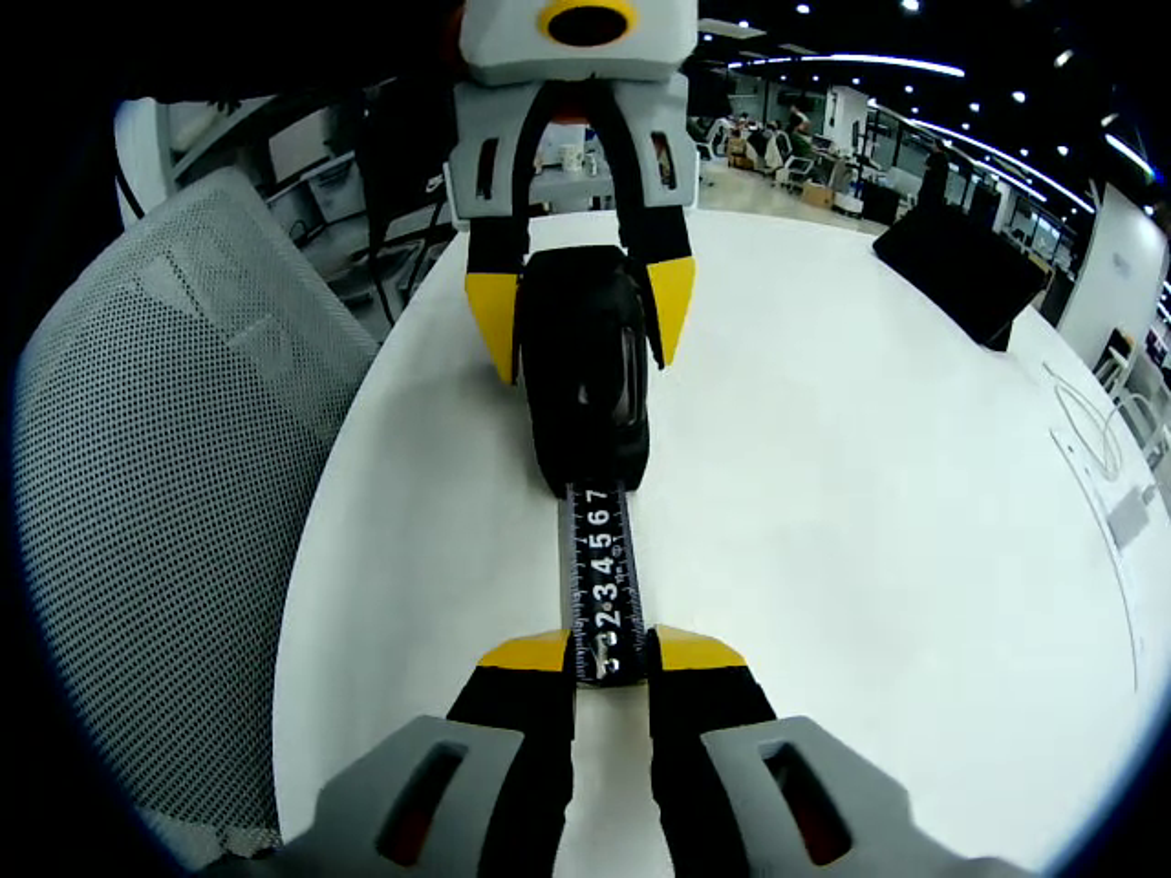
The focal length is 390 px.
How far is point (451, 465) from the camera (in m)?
0.18
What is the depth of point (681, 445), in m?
0.18
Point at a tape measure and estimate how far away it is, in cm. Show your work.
Position in the image: (604, 580)
Edges: (570, 587), (638, 582)
Apparent size = sqrt((638 - 570)^2 + (587 - 582)^2) = 68 px
Actual size: about 2.3 cm
Distance = focal length * actual size / apparent size = 390 * 2.3 / 68 = 13.2 cm
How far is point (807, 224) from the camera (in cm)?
44.2
